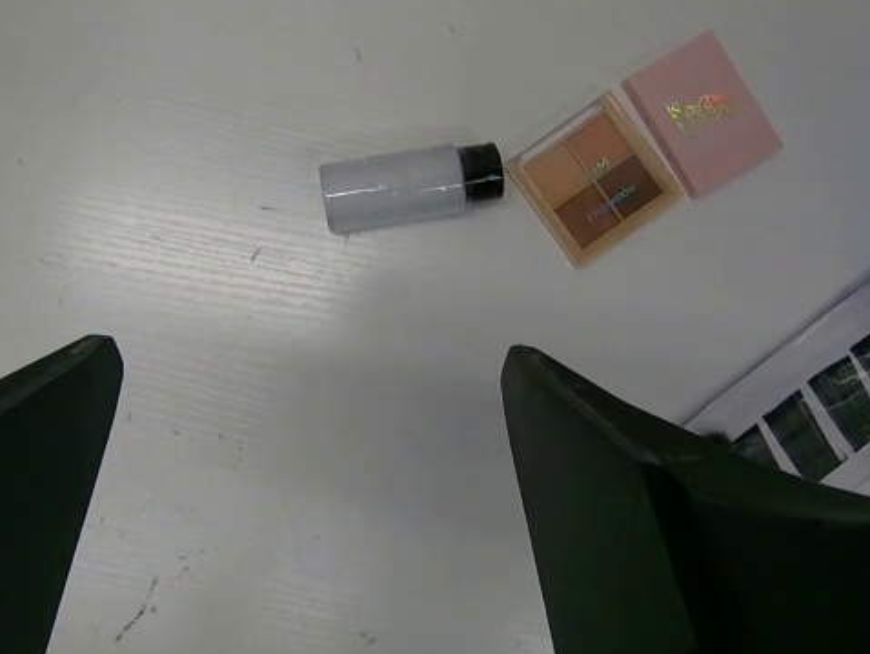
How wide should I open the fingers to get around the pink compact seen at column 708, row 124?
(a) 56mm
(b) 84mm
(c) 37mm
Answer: a
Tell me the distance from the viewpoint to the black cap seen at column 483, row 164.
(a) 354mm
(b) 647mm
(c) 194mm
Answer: a
